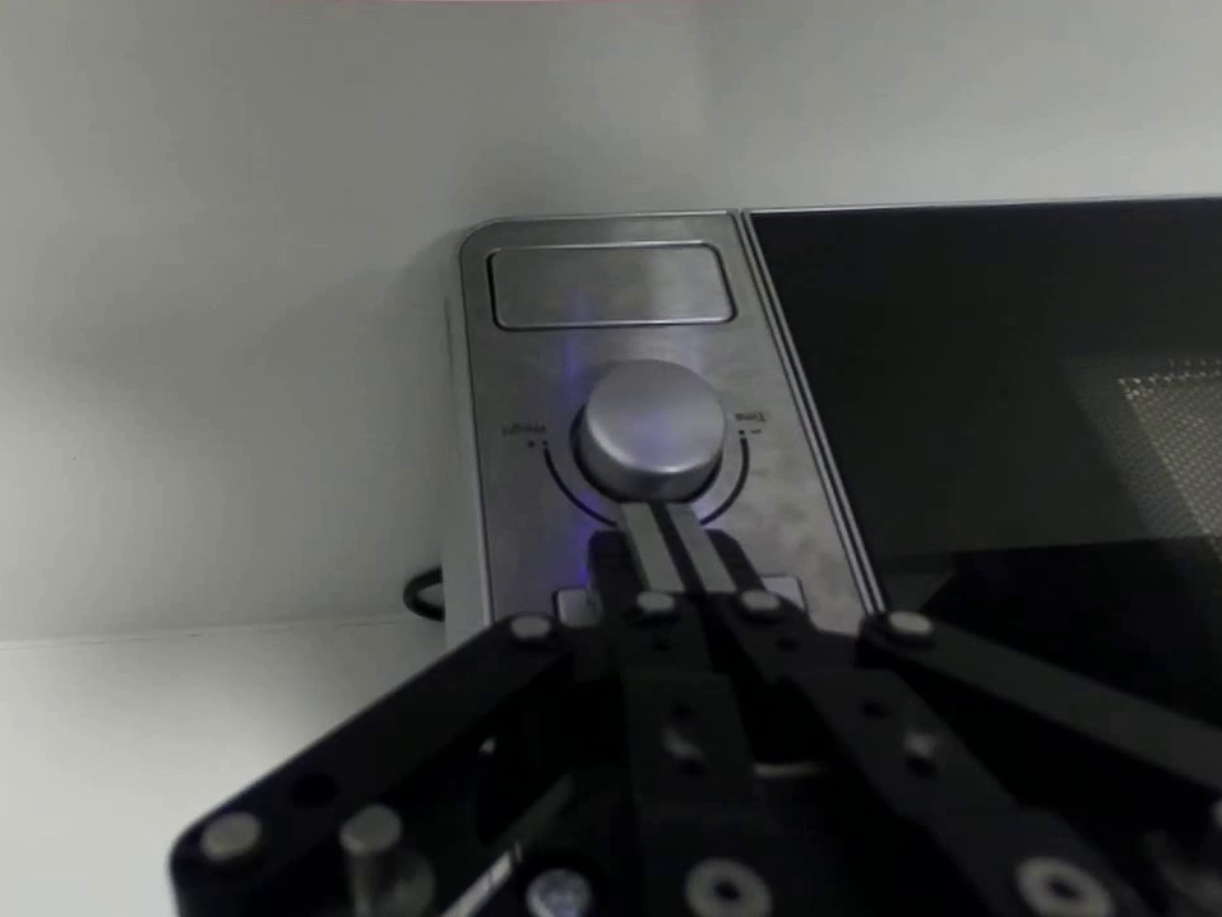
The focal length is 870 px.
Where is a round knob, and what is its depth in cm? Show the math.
Location: (653, 415)
Opposite edges: (577, 431), (725, 431)
Span in the image = 725 − 577 = 148 px
True span ≈ 3.1 cm
Depth = focal length × true span ÷ span in the image = 870 × 3.1 ÷ 148 = 18.2 cm
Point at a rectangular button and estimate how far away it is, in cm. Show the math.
Location: (635, 283)
Opposite edges: (493, 289), (725, 282)
Span in the image = √((725 − 493)² + (289 − 282)²) = 232 px
True span ≈ 5.9 cm
Depth = focal length × true span ÷ span in the image = 870 × 5.9 ÷ 232 = 22.1 cm
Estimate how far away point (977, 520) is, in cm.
18.7
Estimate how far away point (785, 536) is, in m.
0.182
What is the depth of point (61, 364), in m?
0.281
